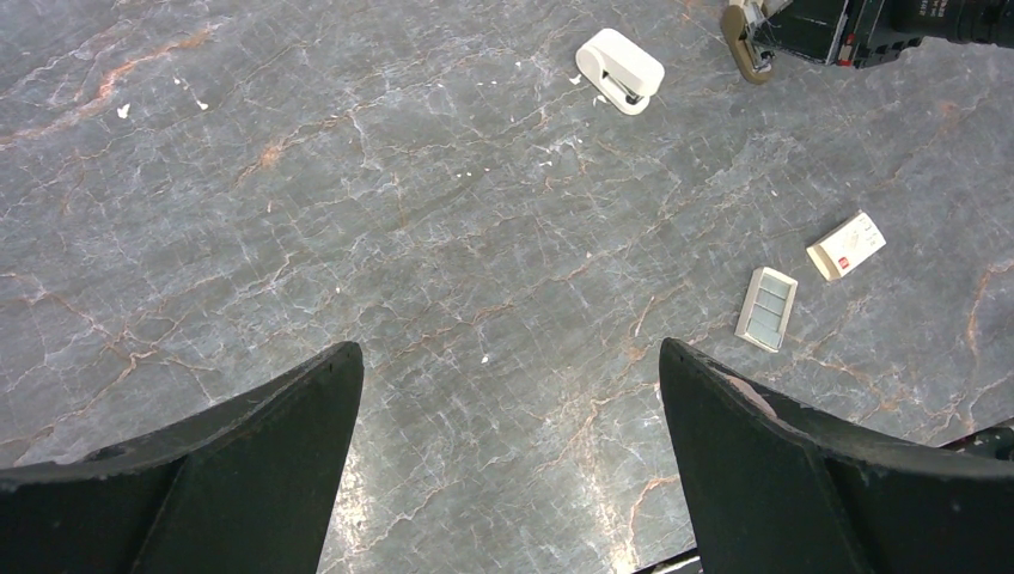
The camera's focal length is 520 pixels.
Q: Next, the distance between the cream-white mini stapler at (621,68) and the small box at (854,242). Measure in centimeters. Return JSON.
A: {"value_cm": 22.5}
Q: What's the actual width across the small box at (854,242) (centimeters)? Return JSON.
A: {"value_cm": 3.1}
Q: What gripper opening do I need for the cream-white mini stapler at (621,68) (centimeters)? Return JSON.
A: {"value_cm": 4.1}
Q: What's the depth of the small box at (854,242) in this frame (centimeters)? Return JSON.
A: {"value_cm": 39.8}
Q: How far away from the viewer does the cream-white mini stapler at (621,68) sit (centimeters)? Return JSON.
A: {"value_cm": 37.3}
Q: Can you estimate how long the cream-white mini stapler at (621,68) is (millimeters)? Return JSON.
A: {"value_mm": 62}
